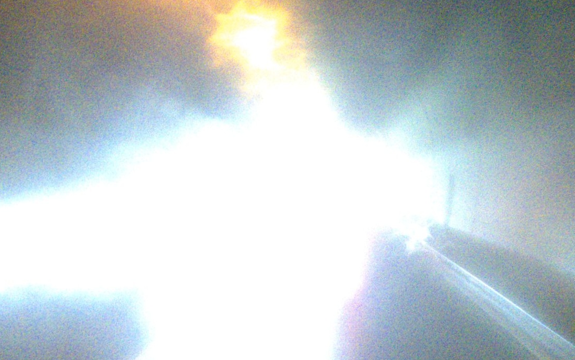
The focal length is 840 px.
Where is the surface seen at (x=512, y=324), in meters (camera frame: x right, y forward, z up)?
(2.47, 9.09, -1.51)

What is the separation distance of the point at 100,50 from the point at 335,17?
6297 millimetres

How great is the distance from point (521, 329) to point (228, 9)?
11.2 meters

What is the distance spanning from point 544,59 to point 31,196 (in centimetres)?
1136

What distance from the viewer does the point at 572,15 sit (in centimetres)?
1196

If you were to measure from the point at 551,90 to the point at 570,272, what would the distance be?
3515mm

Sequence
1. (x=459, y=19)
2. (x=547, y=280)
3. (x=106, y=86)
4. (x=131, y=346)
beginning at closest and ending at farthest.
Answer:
(x=131, y=346) → (x=547, y=280) → (x=459, y=19) → (x=106, y=86)

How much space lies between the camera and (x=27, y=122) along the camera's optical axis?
1881cm

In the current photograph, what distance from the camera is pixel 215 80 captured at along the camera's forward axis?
99.9ft

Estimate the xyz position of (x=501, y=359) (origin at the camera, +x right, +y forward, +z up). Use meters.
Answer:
(1.95, 7.59, -1.57)

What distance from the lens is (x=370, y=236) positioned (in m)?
28.5

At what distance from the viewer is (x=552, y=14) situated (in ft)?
42.3

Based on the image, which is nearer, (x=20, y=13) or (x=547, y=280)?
(x=547, y=280)

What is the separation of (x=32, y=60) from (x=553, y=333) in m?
13.6

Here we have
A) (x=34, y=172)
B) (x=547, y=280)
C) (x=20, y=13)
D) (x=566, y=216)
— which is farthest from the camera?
(x=34, y=172)

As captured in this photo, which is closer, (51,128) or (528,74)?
(528,74)

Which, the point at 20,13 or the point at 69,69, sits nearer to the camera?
the point at 20,13

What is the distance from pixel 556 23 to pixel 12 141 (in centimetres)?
1136

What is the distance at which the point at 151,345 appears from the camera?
7.68 meters

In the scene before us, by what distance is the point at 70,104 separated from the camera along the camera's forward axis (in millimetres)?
21701

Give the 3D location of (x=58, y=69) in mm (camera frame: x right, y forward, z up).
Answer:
(-5333, 20264, 2463)

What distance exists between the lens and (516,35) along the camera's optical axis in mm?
15699

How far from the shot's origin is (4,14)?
646 inches
